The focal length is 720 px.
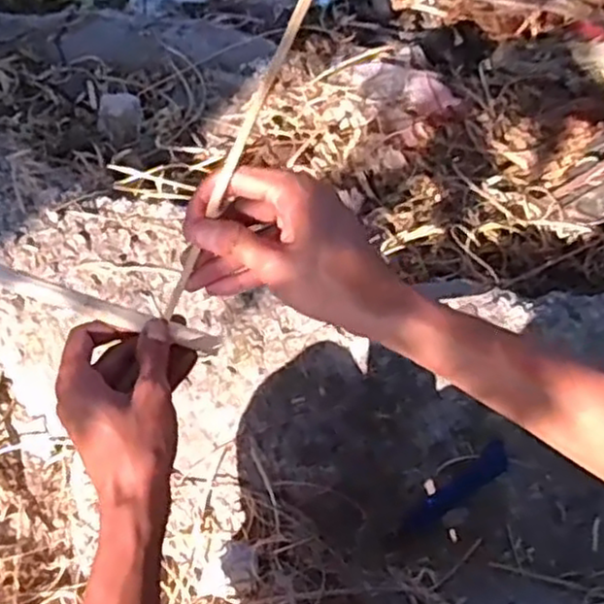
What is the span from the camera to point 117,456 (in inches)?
16.79

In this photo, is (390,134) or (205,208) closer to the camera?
(205,208)

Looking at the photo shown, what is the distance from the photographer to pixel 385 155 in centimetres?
121.3

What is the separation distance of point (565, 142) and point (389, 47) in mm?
355

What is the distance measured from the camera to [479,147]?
49.68 inches

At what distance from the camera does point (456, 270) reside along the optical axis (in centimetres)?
106.9

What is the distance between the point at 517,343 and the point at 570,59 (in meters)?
1.109

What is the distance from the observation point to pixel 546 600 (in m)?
0.772

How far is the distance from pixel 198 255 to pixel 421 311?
15.4cm

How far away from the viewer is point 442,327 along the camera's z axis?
419 millimetres

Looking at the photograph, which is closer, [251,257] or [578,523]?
[251,257]

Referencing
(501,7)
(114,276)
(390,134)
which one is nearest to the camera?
(114,276)

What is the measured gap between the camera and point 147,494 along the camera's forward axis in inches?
16.42

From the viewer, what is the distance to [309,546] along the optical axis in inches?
30.68

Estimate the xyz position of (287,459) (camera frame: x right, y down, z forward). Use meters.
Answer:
(-0.016, 0.180, 0.801)

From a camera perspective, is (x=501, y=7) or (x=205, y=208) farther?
(x=501, y=7)

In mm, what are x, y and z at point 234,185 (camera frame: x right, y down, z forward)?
(-42, -70, 454)

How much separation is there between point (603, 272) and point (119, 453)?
2.773 feet

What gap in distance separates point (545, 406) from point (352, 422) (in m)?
0.403

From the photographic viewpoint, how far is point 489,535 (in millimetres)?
799

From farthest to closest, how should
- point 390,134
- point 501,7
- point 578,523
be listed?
point 501,7, point 390,134, point 578,523

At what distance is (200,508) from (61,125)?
0.754m

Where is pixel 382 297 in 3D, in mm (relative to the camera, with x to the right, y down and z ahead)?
(46, -1, 424)
